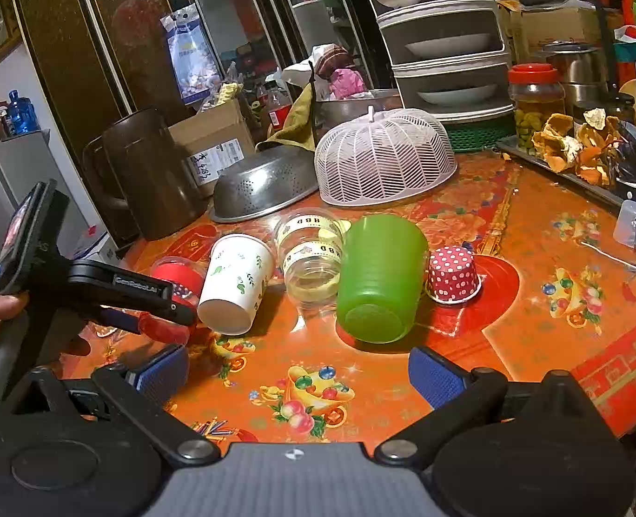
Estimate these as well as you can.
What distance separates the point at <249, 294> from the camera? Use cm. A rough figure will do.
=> That's 31cm.
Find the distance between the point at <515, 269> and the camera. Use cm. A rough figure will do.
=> 28cm.
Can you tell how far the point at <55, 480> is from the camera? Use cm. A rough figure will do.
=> Looks like 4cm.
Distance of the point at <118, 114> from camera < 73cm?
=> No
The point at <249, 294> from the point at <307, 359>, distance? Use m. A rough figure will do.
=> Close to 0.08m.
